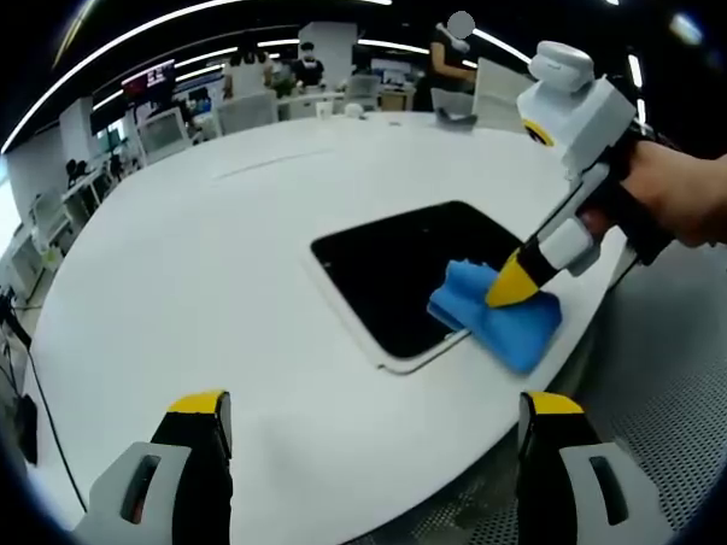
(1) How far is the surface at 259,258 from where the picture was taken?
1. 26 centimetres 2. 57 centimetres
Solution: 1
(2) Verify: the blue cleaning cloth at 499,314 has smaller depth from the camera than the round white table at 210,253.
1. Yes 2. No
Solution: 1
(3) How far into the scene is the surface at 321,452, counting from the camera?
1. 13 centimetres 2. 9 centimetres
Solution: 1
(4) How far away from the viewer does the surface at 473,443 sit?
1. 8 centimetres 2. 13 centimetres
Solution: 2
